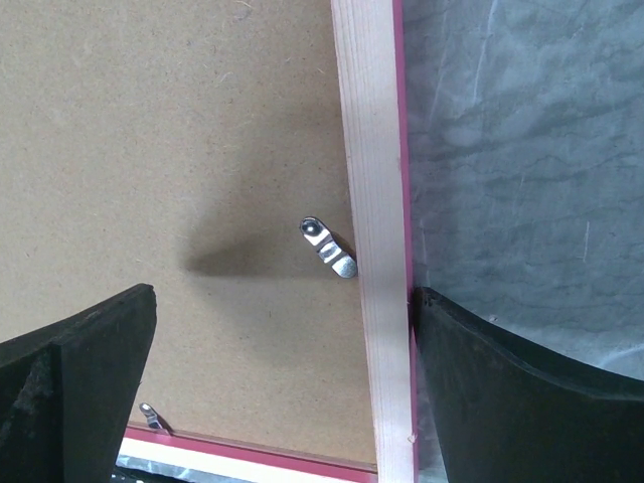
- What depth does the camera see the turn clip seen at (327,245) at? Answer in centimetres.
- Roughly 15.3 centimetres.
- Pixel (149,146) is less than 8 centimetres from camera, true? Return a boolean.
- false
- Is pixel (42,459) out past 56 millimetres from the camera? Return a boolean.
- true
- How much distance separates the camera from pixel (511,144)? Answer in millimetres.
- Around 124 millimetres.
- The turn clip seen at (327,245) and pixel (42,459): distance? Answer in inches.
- I'd say 3.9 inches.
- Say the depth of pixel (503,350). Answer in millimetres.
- Maybe 90 millimetres.
